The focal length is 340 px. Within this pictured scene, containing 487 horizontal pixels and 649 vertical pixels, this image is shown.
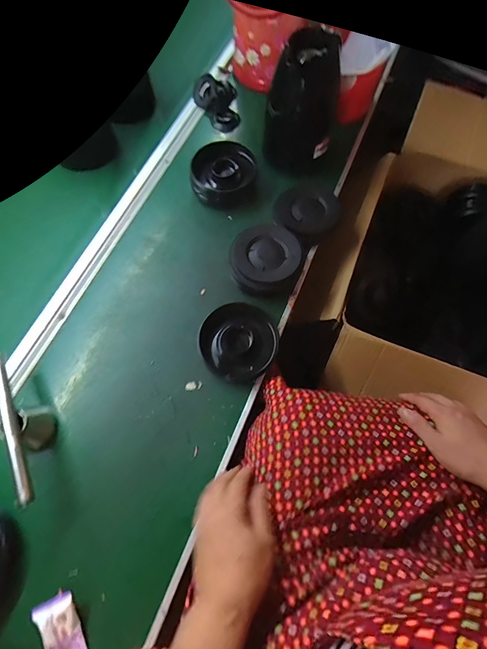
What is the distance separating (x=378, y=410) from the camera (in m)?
0.456

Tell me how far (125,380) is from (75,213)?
459 mm

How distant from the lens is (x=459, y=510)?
15.19 inches

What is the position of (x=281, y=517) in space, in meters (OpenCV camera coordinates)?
(0.041, 0.211, 0.372)

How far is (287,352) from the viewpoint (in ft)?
2.585

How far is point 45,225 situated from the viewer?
2.525 ft

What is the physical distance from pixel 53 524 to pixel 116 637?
0.520 feet

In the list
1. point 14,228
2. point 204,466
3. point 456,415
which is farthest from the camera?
point 14,228

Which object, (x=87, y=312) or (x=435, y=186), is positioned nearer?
(x=87, y=312)

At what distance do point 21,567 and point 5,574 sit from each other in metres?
0.019

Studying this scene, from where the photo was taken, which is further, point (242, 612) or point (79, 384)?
point (79, 384)

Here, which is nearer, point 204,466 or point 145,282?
point 204,466

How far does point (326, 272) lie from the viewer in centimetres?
71.2

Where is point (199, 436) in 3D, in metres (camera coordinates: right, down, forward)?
(-0.064, 0.162, 0.491)

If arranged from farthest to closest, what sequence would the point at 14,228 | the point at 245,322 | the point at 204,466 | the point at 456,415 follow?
1. the point at 14,228
2. the point at 245,322
3. the point at 204,466
4. the point at 456,415

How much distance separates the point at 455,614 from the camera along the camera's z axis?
17.2cm

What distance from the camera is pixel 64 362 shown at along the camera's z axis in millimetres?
541

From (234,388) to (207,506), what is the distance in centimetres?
17.5

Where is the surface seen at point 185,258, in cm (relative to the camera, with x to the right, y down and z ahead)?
(-10.3, -11.7, 60.4)

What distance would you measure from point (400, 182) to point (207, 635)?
2.939ft

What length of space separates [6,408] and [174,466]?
0.234m

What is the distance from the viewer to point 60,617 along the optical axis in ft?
1.293

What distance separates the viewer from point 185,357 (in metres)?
0.535
